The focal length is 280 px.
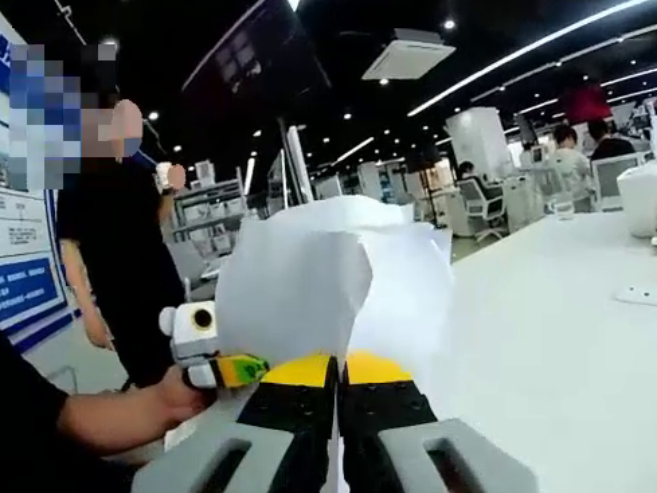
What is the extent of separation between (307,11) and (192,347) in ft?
9.340

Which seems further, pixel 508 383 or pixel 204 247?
pixel 204 247

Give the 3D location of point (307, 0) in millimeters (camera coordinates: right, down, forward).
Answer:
(-210, -2168, 1803)

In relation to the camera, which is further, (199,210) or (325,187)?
(199,210)

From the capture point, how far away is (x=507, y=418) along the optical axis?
0.180 m

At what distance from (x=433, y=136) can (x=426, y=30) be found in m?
2.550

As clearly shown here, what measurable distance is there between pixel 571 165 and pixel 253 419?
266.8 centimetres

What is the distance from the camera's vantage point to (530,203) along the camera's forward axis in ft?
8.541

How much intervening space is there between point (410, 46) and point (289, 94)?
8.512 feet

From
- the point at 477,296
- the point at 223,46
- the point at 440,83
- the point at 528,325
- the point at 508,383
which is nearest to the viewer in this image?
the point at 508,383

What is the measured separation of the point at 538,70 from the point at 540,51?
72.6cm

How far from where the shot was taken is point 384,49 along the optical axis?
7.932ft

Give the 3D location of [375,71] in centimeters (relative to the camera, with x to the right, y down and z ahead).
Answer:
(55.7, -207.8, 288.8)

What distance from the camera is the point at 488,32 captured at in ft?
7.888

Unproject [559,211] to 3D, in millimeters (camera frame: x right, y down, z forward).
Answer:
(772, -101, 710)

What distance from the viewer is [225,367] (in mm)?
212

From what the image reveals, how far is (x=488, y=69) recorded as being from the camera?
10.308 ft

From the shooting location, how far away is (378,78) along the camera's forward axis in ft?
10.158

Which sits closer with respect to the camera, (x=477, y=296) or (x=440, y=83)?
(x=477, y=296)

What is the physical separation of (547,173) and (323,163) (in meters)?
3.692

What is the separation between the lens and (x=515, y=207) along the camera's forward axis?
9.310 ft

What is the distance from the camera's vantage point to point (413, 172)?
4.649m

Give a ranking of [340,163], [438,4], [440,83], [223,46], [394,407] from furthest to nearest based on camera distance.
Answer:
1. [340,163]
2. [440,83]
3. [438,4]
4. [223,46]
5. [394,407]
